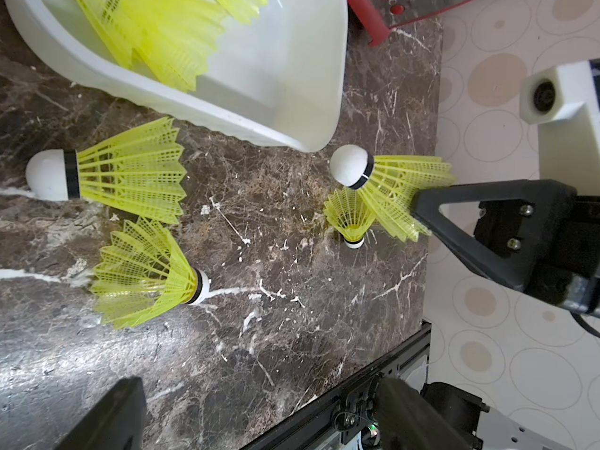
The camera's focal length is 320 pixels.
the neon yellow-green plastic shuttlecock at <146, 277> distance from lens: 23 centimetres
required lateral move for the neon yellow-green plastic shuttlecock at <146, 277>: Left
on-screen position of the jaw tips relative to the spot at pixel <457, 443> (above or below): Above
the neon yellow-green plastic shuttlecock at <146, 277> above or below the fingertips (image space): Above
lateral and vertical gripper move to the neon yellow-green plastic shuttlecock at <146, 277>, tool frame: Left: 8 centimetres; down: 5 centimetres
